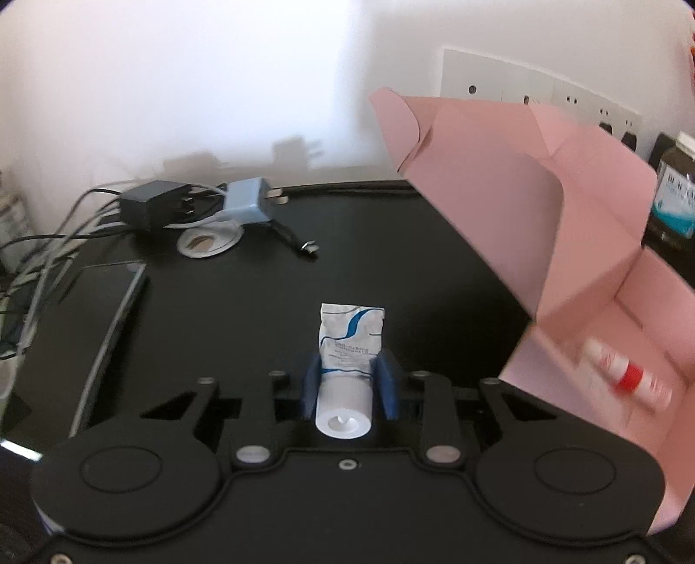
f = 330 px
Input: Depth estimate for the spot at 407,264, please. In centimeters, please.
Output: 24
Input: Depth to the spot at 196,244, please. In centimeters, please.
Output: 25
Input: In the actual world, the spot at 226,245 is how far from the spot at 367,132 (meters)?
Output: 0.20
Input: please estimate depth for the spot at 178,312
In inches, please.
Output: 8
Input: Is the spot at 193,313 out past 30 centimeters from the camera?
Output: No.
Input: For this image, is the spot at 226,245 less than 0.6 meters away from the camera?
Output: Yes.
